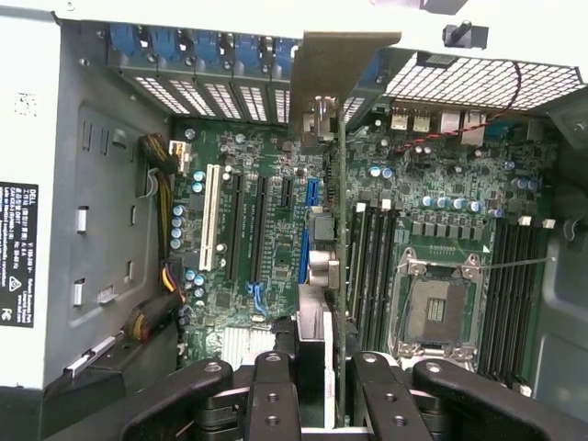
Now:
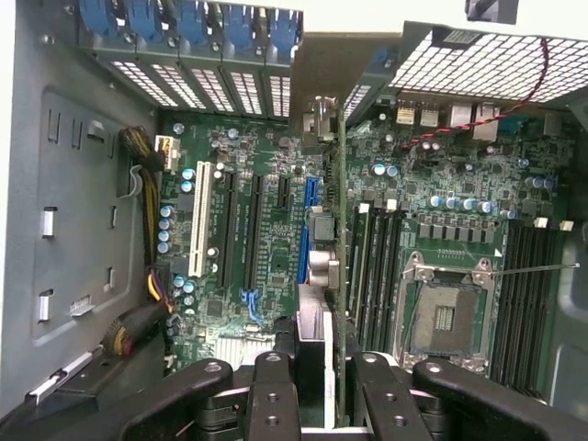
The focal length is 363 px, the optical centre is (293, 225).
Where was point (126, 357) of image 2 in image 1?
[144, 342]
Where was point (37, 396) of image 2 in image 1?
[72, 370]
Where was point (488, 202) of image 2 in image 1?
[476, 202]
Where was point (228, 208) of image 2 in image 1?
[235, 207]
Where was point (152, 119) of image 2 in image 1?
[167, 126]
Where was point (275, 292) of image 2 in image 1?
[278, 285]
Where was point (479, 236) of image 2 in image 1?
[468, 233]
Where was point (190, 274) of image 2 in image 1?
[201, 268]
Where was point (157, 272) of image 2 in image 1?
[171, 266]
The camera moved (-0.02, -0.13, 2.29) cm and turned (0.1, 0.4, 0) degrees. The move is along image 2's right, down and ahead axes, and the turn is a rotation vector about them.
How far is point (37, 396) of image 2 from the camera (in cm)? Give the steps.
Match in image 1: (72, 370)
Lens distortion: small
Corrected for the turn = (72, 370) rotated by (-0.1, -0.4, 0) degrees = (68, 371)
Disparity in x = 68 − 37 = 31 px
Pixels from centre = 68 − 293 = -225 px
Depth = (focal length × move right − pixels from centre × move ahead) ÷ disparity = (363 × (-0.02) − (-225) × 2.29) ÷ 31 = (-7.26 − (-515.25)) ÷ 31 = 507.99 ÷ 31 = 16.4 cm
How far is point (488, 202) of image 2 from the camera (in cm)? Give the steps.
Match in image 1: (476, 202)
Lens distortion: small
Corrected for the turn = (476, 202) rotated by (-0.1, -0.4, 0) degrees = (473, 203)
Disparity in x = 473 − 488 = -15 px
Pixels from centre = 473 − 293 = 180 px
Depth = (focal length × move right − pixels from centre × move ahead) ÷ disparity = (363 × (-0.02) − 180 × 2.29) ÷ (-15) = (-7.26 − 412.2) ÷ (-15) = -419.46 ÷ (-15) = 28.0 cm
